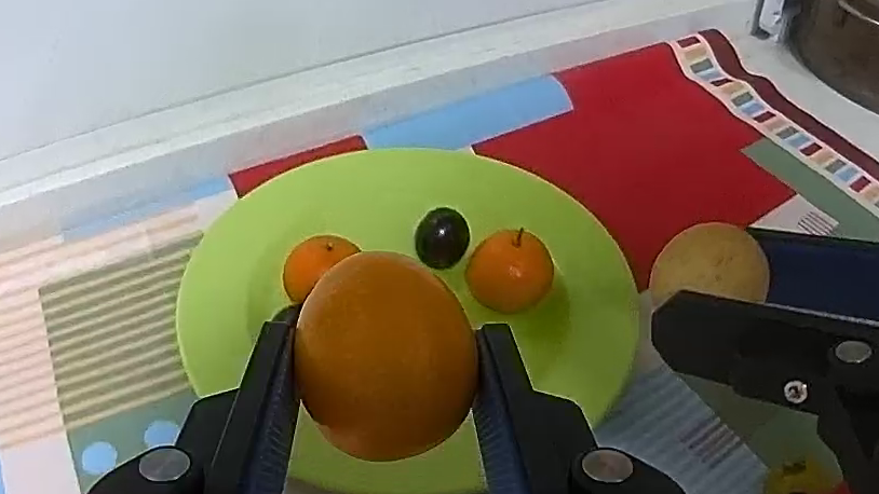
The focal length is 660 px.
- For a viewer looking at a mirror reflection of this photo, which item sits on the left-hand side, the yellow fruit at (713, 257) or the orange at (382, 334)?
- the yellow fruit
- If the image were flipped only top to bottom, which side of the yellow fruit at (713, 257) would the orange at (382, 334) be on, right or left?
- left
